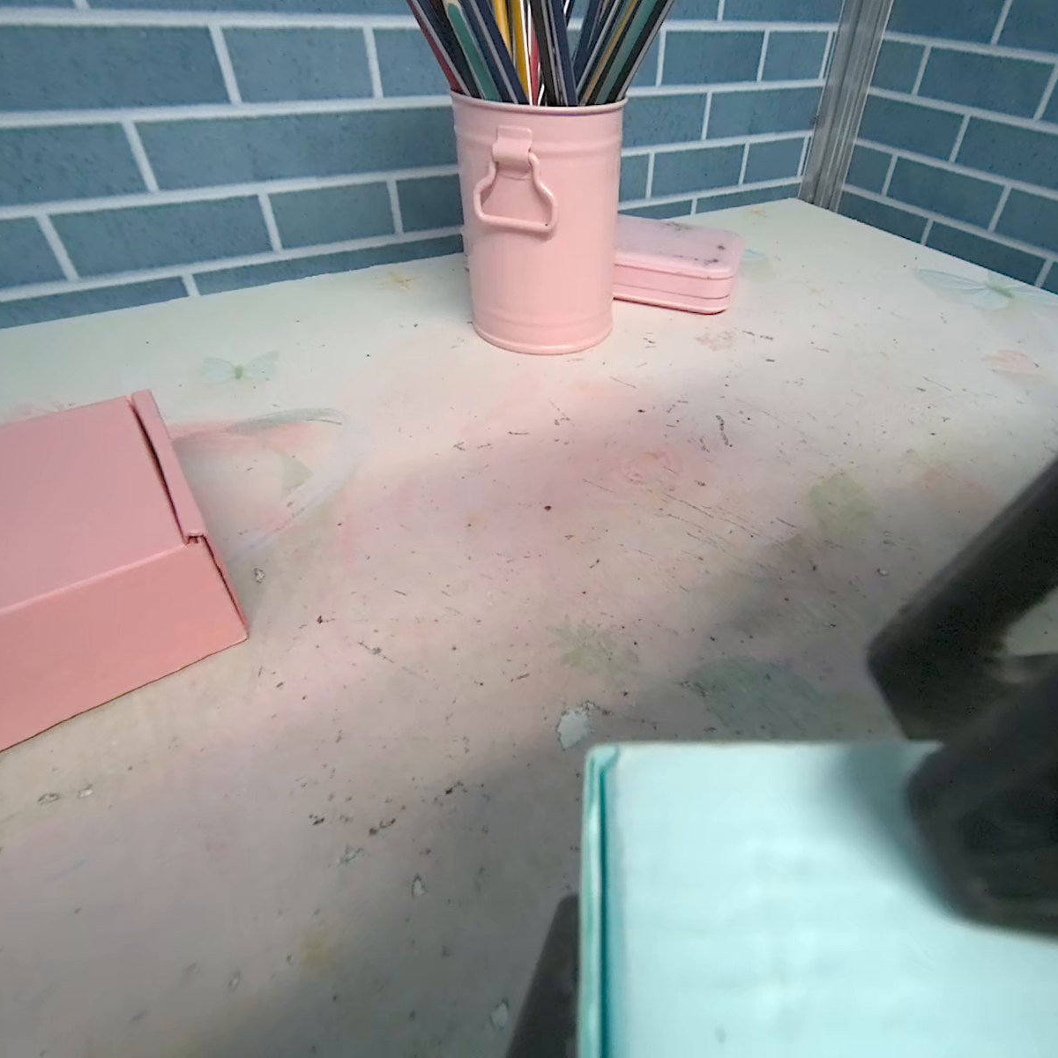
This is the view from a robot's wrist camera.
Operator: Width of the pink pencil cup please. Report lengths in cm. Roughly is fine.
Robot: 8cm
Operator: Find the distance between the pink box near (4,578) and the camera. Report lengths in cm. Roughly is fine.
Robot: 17cm
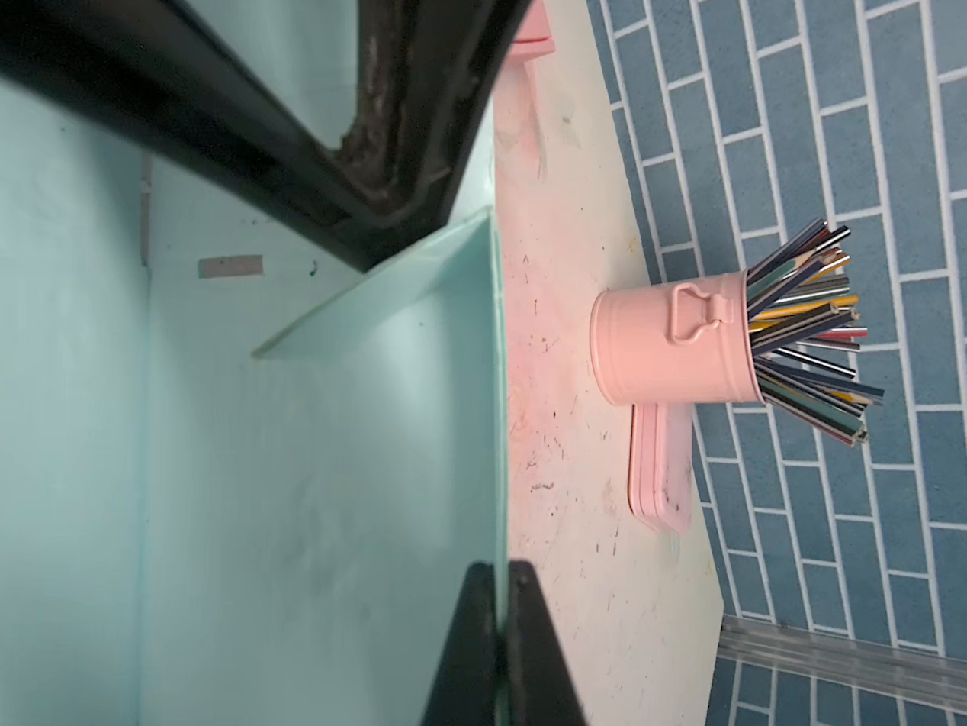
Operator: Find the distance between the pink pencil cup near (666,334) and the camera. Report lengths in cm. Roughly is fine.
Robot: 38cm
